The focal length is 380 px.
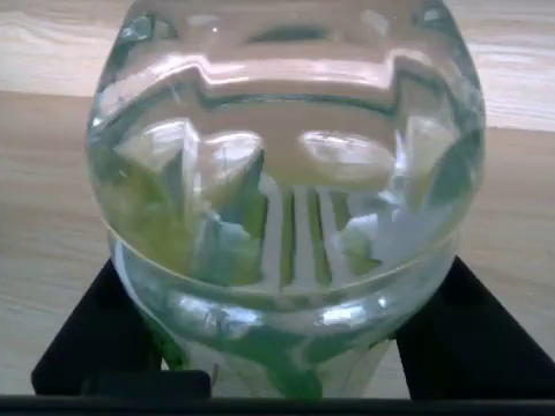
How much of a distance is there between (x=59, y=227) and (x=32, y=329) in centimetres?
9.0

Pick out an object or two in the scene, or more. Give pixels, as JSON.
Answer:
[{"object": "bottle", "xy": [285, 150]}]

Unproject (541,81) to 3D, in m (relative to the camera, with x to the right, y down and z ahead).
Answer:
(0.247, -0.119, 0.371)

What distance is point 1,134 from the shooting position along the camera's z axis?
0.383 metres

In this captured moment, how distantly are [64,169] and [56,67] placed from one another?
0.199 metres

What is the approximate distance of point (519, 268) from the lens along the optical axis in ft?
0.840

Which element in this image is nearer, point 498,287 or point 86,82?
point 498,287

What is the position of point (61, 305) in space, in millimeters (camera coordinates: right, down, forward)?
(-132, 60, 220)

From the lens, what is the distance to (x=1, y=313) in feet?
0.704

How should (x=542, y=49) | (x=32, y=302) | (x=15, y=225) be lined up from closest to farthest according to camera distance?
(x=32, y=302), (x=15, y=225), (x=542, y=49)

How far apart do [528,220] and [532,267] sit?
1.96 inches

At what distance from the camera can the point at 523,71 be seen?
1.208 ft

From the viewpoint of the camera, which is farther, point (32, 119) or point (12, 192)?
point (32, 119)

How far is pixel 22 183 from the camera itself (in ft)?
1.037

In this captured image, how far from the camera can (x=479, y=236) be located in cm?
27.7

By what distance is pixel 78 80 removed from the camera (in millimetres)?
456

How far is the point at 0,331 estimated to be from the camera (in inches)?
8.10

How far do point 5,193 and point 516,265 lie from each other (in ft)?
1.299
